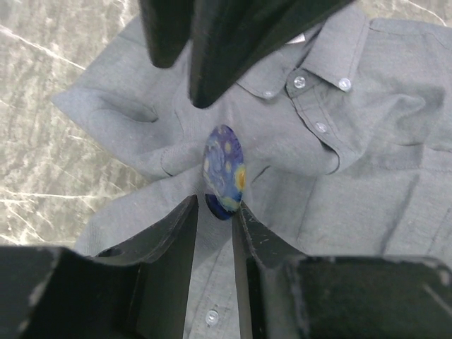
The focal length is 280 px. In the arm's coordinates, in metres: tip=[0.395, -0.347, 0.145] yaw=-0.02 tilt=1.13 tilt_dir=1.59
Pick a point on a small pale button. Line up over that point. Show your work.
Small pale button: pixel (300, 81)
Where the gripper would land: (214, 204)
Gap right in the picture ≈ 0.070 m
Gap up in the picture ≈ 0.137 m
Picture right, in the arm's axes = (cos(yaw), sin(yaw)) = (cos(-0.02), sin(-0.02)) = (1.000, -0.020)
Picture up, in the arm's axes = (-sin(yaw), cos(yaw)) = (0.020, 1.000)
Move = gap right · picture right + gap up · picture up = 0.070 · (1.000, -0.020) + 0.137 · (0.020, 1.000) = (0.073, 0.136) m
Target = tip + move = (0.395, -0.347) + (0.073, 0.136) = (0.468, -0.211) m
Length of the move = √(0.073² + 0.136²) = 0.154 m
Lined up before moving (within 0.02 m)? 0.154 ≥ 0.02, so no
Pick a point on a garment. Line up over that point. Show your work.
Garment: pixel (340, 119)
Where the gripper would land: (214, 204)
Gap right in the picture ≈ 0.104 m
Gap up in the picture ≈ 0.093 m
Picture right, in the arm's axes = (cos(yaw), sin(yaw)) = (cos(-0.02), sin(-0.02)) = (1.000, -0.020)
Picture up, in the arm's axes = (-sin(yaw), cos(yaw)) = (0.020, 1.000)
Move = gap right · picture right + gap up · picture up = 0.104 · (1.000, -0.020) + 0.093 · (0.020, 1.000) = (0.106, 0.091) m
Target = tip + move = (0.395, -0.347) + (0.106, 0.091) = (0.501, -0.256) m
Length of the move = √(0.106² + 0.091²) = 0.140 m
Lined up before moving (within 0.02 m)? 0.140 ≥ 0.02, so no
